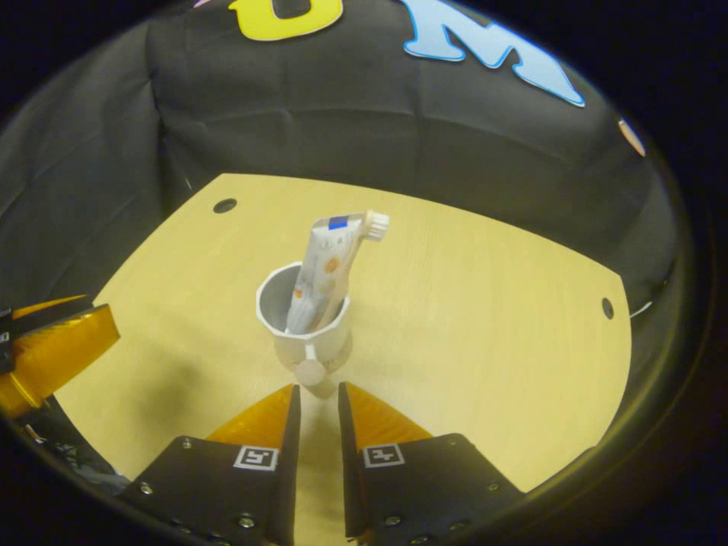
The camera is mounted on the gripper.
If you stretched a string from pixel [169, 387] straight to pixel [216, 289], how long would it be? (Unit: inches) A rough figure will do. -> 9 inches
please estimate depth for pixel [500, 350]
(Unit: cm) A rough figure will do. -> 33 centimeters
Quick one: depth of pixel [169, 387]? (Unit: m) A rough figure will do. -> 0.24 meters
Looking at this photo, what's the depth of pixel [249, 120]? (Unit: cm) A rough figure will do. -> 50 centimeters
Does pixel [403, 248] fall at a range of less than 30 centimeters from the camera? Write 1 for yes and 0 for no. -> 0
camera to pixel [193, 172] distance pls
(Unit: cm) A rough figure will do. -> 63 centimeters
